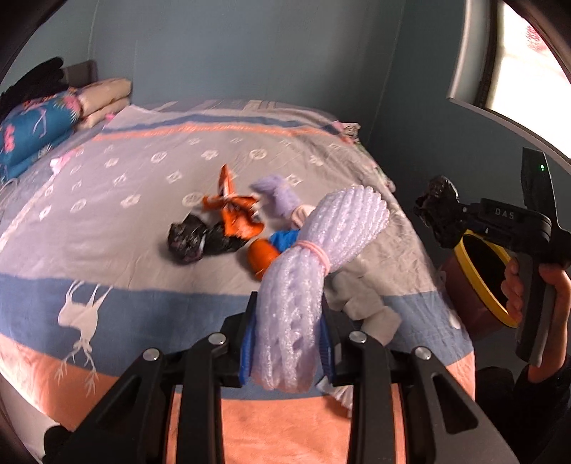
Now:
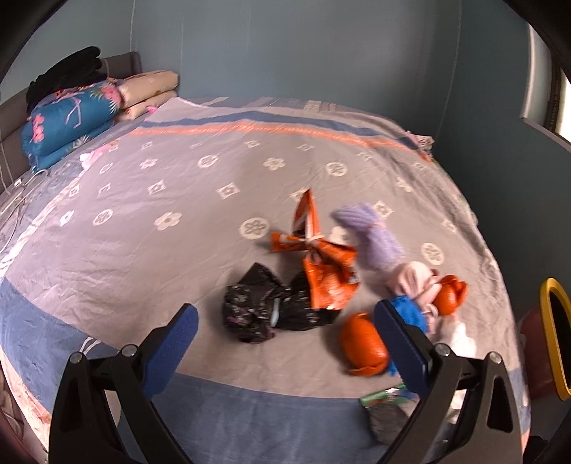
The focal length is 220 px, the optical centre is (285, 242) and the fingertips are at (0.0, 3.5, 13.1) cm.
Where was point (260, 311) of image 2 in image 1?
[192, 238]
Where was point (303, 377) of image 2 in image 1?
[222, 281]
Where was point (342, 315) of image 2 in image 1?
[250, 242]
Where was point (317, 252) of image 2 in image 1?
[231, 204]
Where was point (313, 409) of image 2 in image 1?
[229, 302]
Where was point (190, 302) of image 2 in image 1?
[148, 246]
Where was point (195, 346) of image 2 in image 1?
[150, 271]
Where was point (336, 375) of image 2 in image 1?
[246, 280]
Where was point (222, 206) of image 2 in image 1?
[170, 187]
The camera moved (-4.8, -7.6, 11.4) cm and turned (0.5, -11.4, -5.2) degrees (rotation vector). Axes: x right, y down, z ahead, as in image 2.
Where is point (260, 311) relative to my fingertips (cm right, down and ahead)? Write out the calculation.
Match in image 1: (192, 238)
Lens distortion: small
With the camera's turn undone = (192, 238) rotated by (-0.5, 11.4, 5.2) degrees = (241, 234)
Disparity in y = 234 − 311 = -77 px
Pixels from centre = 234 − 242 = -8 px
Depth = (focal length × move down − pixels from centre × move ahead) ÷ disparity = (220 × (-7.6) − (-8) × 11.4) ÷ (-77) = (-1672 − (-91.2)) ÷ (-77) = -1580.8 ÷ (-77) = 20.5 cm
Right of the camera ≈ -2.4 cm
Down from the camera ≈ 6.6 cm
From the fingertips = (right, down, depth) − fingertips = (-2.4, 6.6, 20.5) − (0.0, 3.5, 13.1) = (-2.4, 3.1, 7.4) cm
Between the fingers? no
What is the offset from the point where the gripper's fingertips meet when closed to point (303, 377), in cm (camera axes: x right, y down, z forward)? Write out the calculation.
Match in image 1: (222, 281)
Lens distortion: too large to triangulate
Estimated depth ≈ 17.8 cm
Right of the camera ≈ 1.7 cm
Down from the camera ≈ 12.5 cm
From the fingertips = (right, down, depth) − fingertips = (1.7, 12.5, 17.8) − (0.0, 3.5, 13.1) = (1.7, 9.0, 4.7) cm
Between the fingers? no
